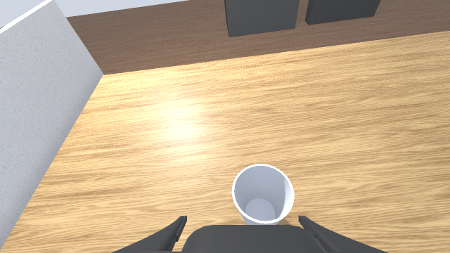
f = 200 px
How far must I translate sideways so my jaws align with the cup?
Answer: right by 4.6 cm
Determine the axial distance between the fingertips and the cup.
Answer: about 17.3 cm
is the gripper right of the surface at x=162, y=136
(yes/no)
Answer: yes
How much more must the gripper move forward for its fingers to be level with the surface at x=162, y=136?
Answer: about 29.9 cm
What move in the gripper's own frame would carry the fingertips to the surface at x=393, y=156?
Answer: right by 30.3 cm, up by 1.9 cm, forward by 21.8 cm
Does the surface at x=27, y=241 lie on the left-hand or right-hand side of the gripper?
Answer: left
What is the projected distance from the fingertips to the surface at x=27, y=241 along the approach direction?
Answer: about 17.0 cm
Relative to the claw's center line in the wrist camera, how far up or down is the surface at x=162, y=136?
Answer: up by 5.1 cm
